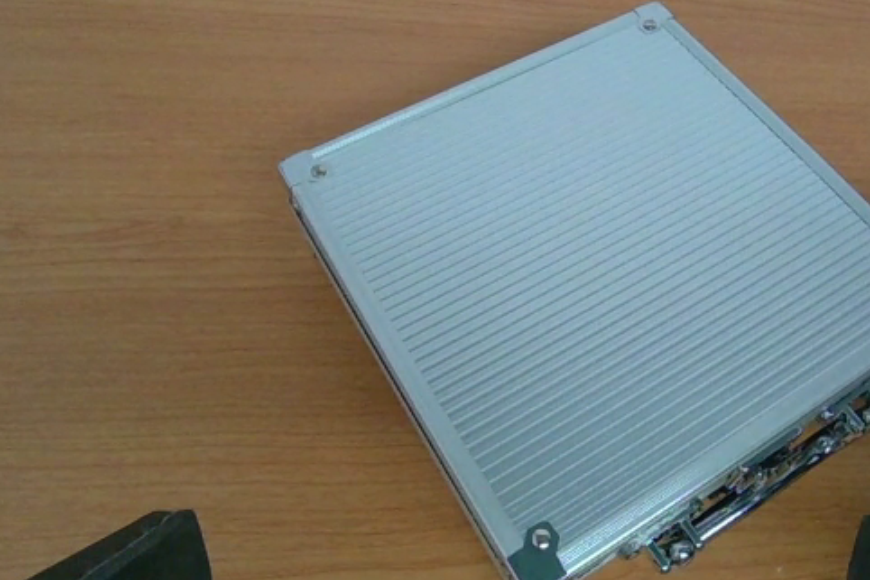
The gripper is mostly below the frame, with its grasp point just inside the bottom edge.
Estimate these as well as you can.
### Camera view: the case at <612, 299> left or right of the gripper?
right

### would 0.3 meters of forward travel leave the gripper short of the fittings at <768, 477>
Nope

### From the jaws, how far left or right is the fittings at <768, 477> in meters? Count right as positive.
0.090

